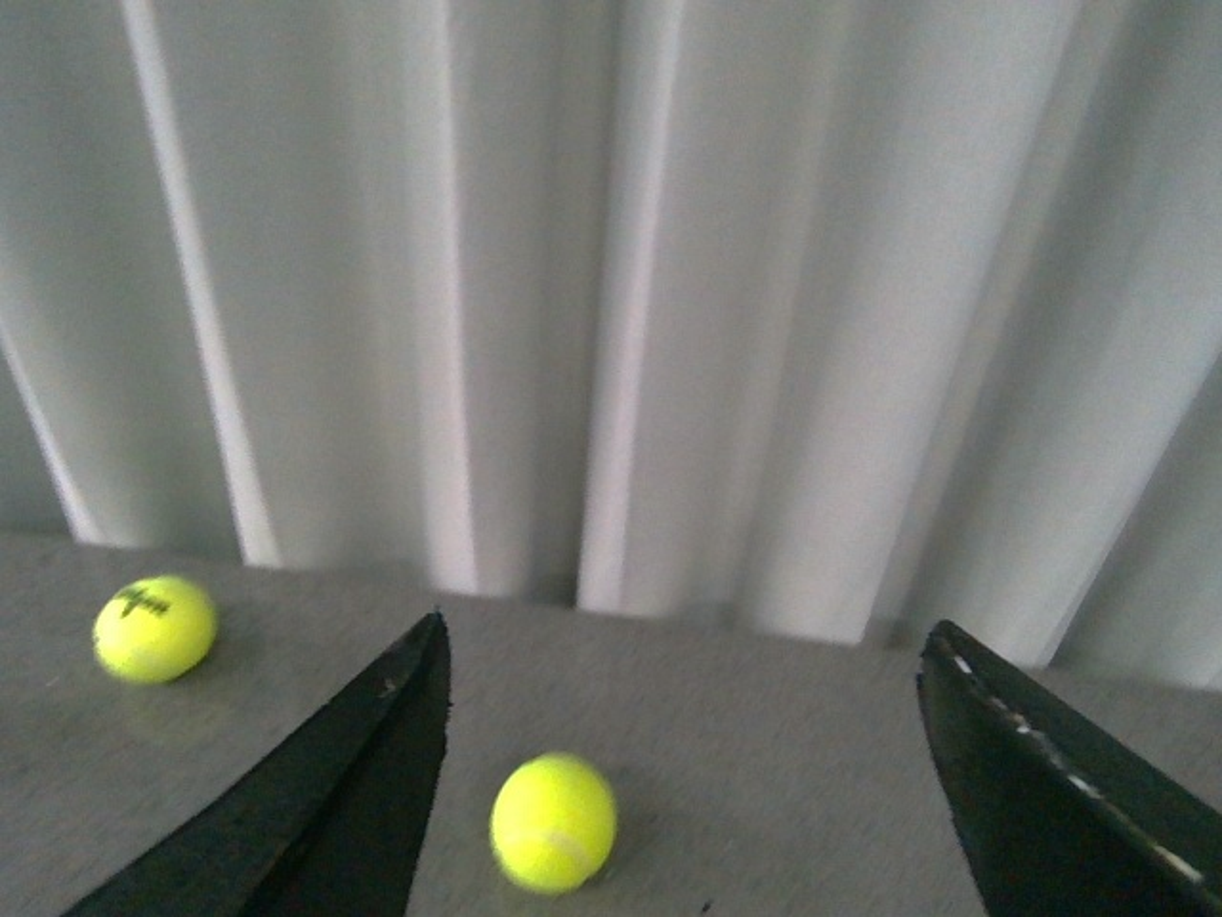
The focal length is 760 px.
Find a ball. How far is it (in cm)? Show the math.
Pixel: (155, 631)
Opposite edges: (146, 580), (163, 680)
Span in the image = √((163 − 146)² + (680 − 580)²) = 101 px
Actual span ≈ 6.7 cm
Depth = focal length × actual span / span in the image = 760 × 6.7 / 101 = 50.4 cm
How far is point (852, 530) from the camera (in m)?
0.55
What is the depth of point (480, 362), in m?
0.50
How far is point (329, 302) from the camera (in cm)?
52.2
